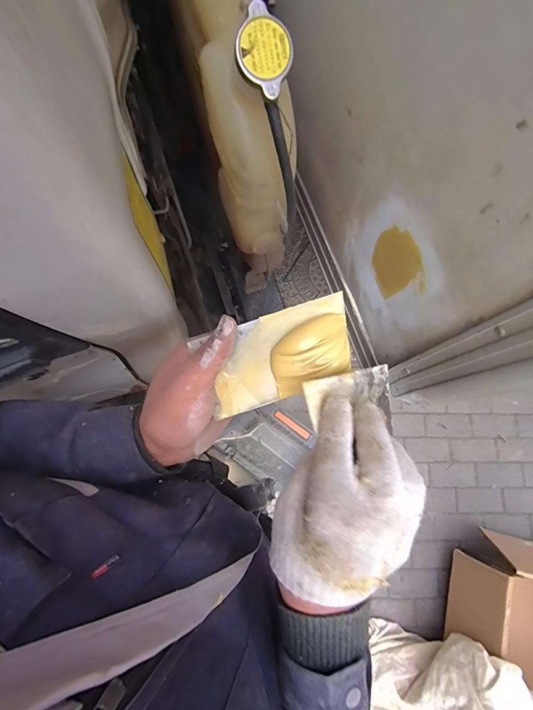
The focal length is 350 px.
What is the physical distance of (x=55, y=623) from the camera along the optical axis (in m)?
0.186

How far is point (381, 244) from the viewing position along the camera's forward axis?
457 mm

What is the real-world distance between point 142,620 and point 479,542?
4.978 feet

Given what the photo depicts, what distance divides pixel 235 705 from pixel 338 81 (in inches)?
23.54

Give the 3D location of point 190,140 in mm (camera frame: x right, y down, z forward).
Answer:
(-189, -532, 876)

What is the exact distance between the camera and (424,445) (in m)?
1.459

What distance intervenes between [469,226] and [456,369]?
0.155m

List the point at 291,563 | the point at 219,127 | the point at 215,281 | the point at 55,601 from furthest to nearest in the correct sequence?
the point at 215,281, the point at 219,127, the point at 291,563, the point at 55,601

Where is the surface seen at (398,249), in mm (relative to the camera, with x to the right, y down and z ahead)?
(158, -126, 421)

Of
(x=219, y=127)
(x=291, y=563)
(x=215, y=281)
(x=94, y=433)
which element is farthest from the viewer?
(x=215, y=281)

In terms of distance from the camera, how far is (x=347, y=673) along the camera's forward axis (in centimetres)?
26.6

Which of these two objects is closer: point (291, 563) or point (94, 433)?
point (291, 563)

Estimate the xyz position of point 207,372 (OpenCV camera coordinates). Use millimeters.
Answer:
(-48, 14, 287)

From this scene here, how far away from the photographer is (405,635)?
4.095ft

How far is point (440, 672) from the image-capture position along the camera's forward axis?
42.93 inches

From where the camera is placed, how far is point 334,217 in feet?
1.864

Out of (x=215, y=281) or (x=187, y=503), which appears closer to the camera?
(x=187, y=503)

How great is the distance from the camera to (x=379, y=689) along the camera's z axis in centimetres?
118.8

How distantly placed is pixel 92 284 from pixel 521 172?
0.986 feet

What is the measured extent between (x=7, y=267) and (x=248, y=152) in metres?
0.245

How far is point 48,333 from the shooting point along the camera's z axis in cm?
29.7

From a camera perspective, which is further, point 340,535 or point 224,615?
point 224,615

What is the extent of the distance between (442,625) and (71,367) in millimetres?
1487
